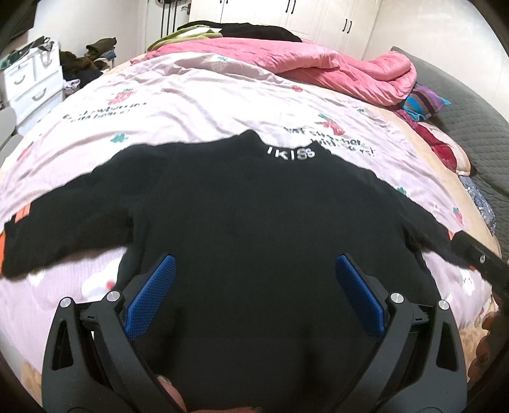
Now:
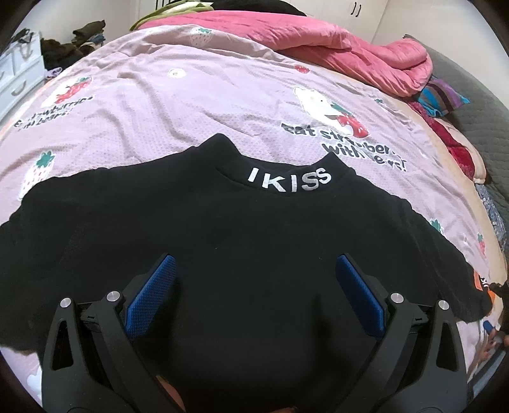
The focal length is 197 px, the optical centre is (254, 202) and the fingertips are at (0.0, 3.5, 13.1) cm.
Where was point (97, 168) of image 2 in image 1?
[177, 142]
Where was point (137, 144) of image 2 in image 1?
[198, 133]
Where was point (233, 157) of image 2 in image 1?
[258, 141]
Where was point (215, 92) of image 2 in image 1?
[238, 106]
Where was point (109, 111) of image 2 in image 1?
[170, 113]
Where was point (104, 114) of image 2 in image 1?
[165, 114]
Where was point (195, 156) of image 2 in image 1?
[238, 140]
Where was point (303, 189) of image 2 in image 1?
[298, 158]
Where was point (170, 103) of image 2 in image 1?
[210, 111]
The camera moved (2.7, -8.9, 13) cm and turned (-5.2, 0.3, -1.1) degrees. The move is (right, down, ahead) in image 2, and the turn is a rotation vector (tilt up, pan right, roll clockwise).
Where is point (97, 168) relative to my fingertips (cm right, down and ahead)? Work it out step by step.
Match in image 1: (177, 142)
Lens distortion: too large to triangulate
Depth by eye ≈ 13.7 cm
Right of the camera ≈ -14.6 cm
Down from the camera ≈ -3.1 cm
From the fingertips = (right, down, depth) − fingertips = (-14.6, -3.1, 13.7) − (0.0, 3.5, 13.1) = (-14.6, -6.6, 0.6) cm
Would the fingertips close on that exact spot? no
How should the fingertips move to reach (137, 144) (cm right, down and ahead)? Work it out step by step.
Match in image 1: (198, 133)
Lens distortion: too large to triangulate
Depth by eye ≈ 17.8 cm
Right of the camera ≈ -12.6 cm
Down from the camera ≈ -6.3 cm
From the fingertips = (right, down, depth) − fingertips = (-12.6, -6.3, 17.8) − (0.0, 3.5, 13.1) = (-12.6, -9.8, 4.7) cm
Would the fingertips close on that exact spot? no
